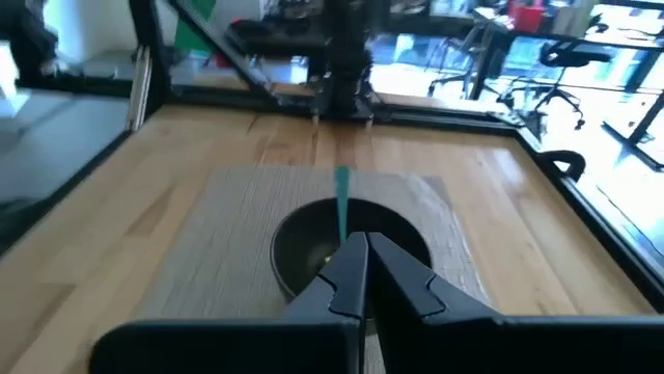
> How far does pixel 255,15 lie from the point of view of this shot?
Roughly 101.4 centimeters.
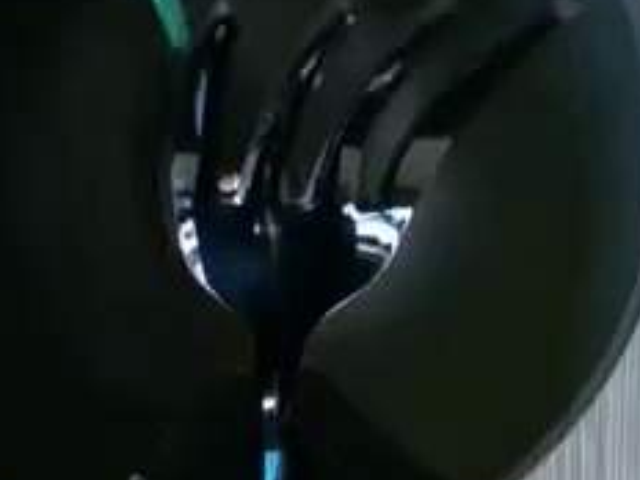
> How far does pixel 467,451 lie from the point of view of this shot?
Roughly 17.1 centimeters.
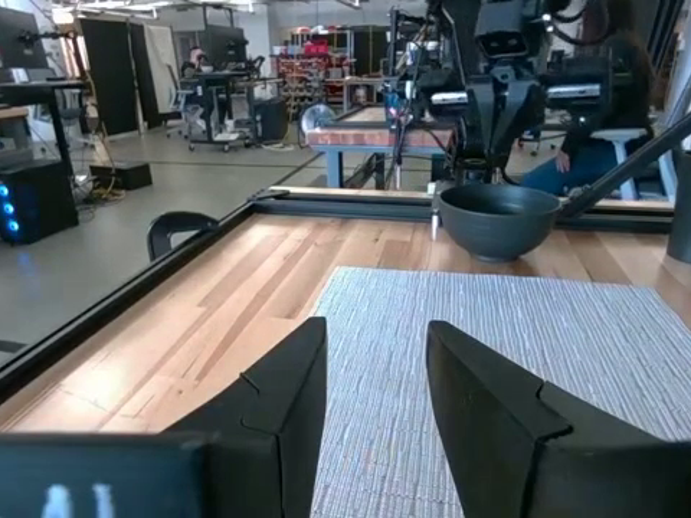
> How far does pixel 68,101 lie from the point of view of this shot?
Roughly 435.9 centimeters.
